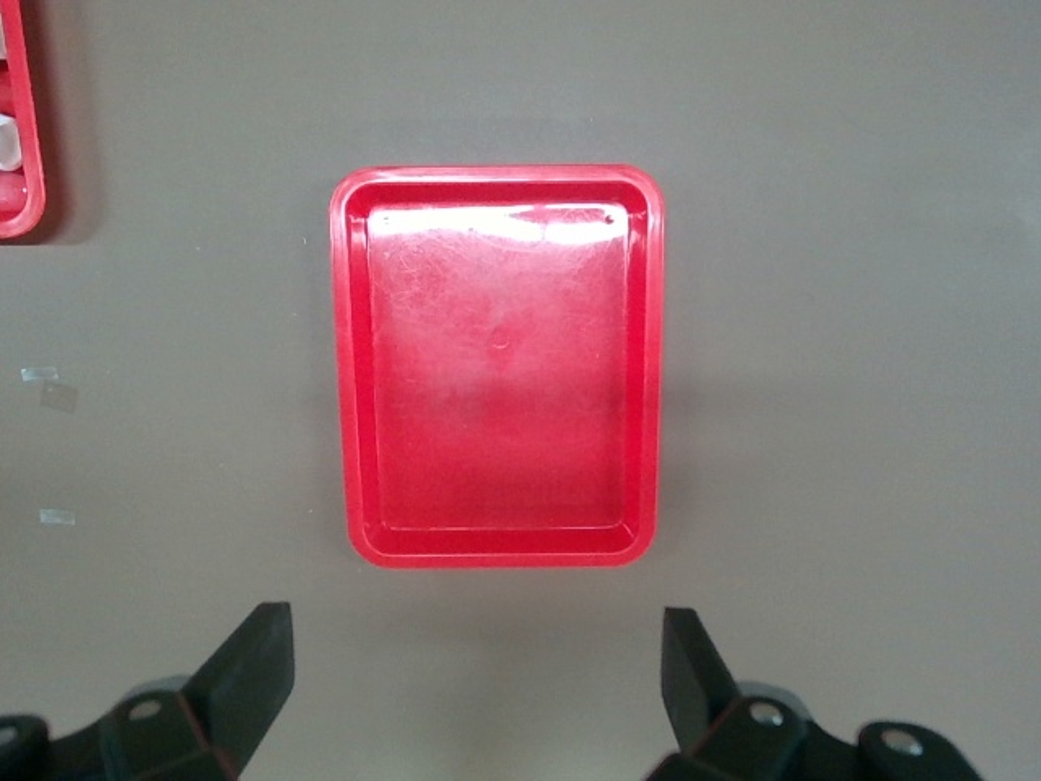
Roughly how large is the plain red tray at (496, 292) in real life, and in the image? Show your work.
True span ≈ 33.0 cm
Opposite edges: (496, 168), (496, 565)
Span in pixels = 565 - 168 = 397 px
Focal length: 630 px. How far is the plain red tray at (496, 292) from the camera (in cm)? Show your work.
Distance from the camera = focal length * true span / span in pixels = 630 * 33.0 / 397 = 52.4 cm
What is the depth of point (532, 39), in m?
0.501
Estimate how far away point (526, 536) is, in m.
0.564
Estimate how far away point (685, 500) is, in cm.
56.6
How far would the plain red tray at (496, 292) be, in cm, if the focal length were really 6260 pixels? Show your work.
Distance from the camera = focal length * true span / span in pixels = 6260 * 33.0 / 397 = 520.4 cm
